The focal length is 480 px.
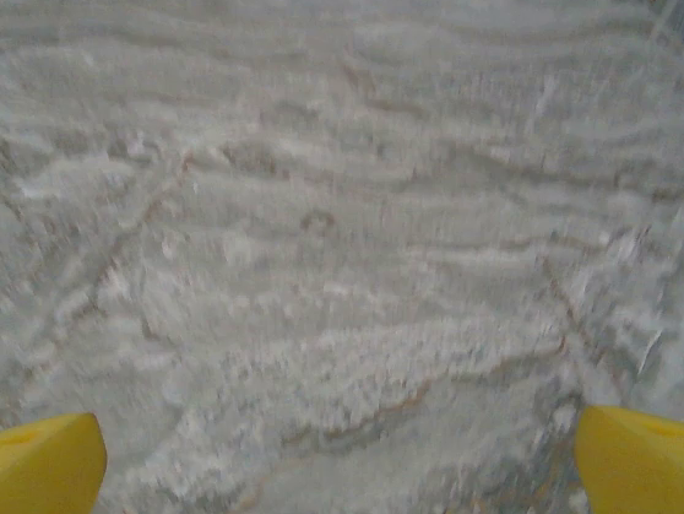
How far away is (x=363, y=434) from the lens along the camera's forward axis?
15.8 cm

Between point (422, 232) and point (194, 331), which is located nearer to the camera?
point (194, 331)

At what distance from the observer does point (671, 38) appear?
1.006 feet

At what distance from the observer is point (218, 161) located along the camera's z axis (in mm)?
234

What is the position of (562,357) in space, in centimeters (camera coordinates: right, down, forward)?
(8.0, 3.7, 17.5)

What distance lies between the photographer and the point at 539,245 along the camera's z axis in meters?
0.206

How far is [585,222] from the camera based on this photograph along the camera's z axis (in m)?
0.214

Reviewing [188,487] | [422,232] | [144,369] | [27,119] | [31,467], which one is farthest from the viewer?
[27,119]

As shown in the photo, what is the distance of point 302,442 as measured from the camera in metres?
0.157

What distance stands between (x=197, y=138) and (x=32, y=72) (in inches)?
4.88

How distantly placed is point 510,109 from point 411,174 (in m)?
0.078

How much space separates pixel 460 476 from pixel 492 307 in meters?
0.065

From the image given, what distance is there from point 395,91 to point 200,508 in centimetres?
22.3

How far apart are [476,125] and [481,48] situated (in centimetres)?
7.7

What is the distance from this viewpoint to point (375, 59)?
288mm

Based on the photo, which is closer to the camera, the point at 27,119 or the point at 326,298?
the point at 326,298

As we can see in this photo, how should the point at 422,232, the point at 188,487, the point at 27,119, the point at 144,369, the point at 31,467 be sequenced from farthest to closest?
the point at 27,119
the point at 422,232
the point at 144,369
the point at 188,487
the point at 31,467

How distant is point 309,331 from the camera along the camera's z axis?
0.591ft

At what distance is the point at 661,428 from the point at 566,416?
0.088m

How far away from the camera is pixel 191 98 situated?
0.866 ft

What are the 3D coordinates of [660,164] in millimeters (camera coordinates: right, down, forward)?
(157, -46, 236)

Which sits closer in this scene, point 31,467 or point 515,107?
point 31,467

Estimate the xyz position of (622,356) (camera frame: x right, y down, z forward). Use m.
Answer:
(0.103, 0.036, 0.176)
